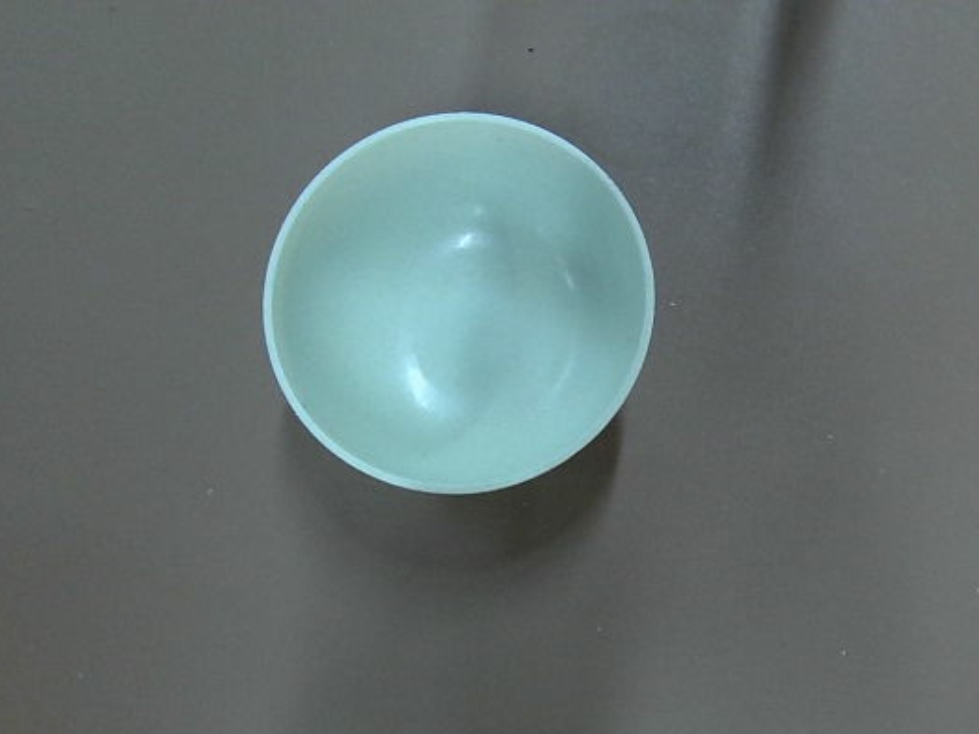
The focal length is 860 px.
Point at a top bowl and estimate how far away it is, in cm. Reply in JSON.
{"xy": [460, 280], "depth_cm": 35.2}
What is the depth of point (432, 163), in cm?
32.1
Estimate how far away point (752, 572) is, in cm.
33.9
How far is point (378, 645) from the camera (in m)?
0.339
